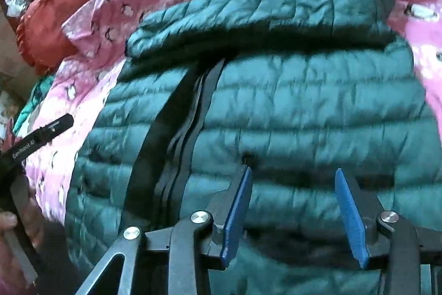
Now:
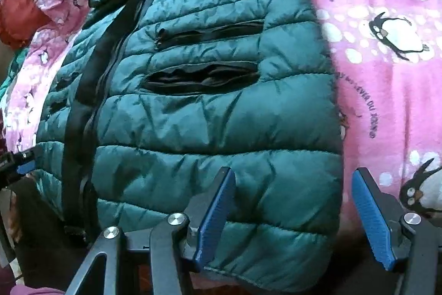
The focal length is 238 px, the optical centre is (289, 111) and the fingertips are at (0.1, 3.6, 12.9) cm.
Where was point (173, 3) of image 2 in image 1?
[253, 103]
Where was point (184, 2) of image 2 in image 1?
[272, 108]
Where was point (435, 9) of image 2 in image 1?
out of view
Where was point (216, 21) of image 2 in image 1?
[333, 160]
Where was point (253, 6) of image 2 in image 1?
[379, 148]
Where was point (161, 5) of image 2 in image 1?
[234, 101]
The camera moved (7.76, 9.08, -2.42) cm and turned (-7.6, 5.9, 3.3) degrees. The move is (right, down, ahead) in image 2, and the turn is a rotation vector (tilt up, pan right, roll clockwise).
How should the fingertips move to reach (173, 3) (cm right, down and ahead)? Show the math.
Same point in image 1: (253, 103)
Lens distortion: too large to triangulate
Depth: about 22.5 cm
Right of the camera: about -13.2 cm
Down from the camera: about -12.3 cm
Offset = (right, down, depth) - fingertips = (-13.2, -12.3, 22.5) - (0.1, 3.6, 12.9) = (-13.3, -15.9, 9.6) cm
Would the fingertips close on that exact spot? no
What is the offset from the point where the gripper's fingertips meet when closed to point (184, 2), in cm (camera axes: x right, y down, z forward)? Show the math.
Same point in image 1: (272, 108)
Lens distortion: too large to triangulate
Depth: about 21.9 cm
Right of the camera: about -11.4 cm
Down from the camera: about -11.8 cm
Offset = (right, down, depth) - fingertips = (-11.4, -11.8, 21.9) - (0.1, 3.6, 12.9) = (-11.5, -15.4, 9.0) cm
Would the fingertips close on that exact spot? no
